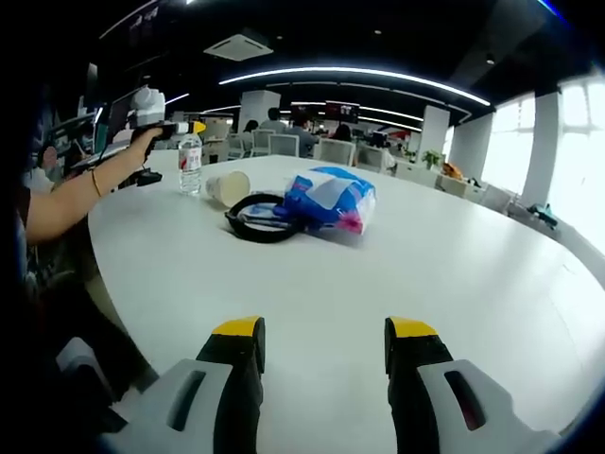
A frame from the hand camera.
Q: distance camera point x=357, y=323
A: 6.7 in.
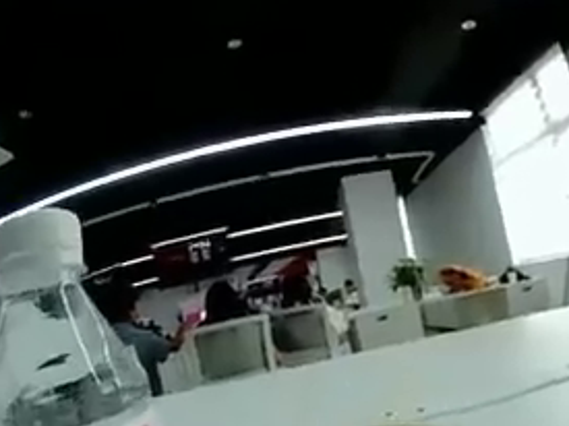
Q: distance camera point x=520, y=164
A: 168.7 in.
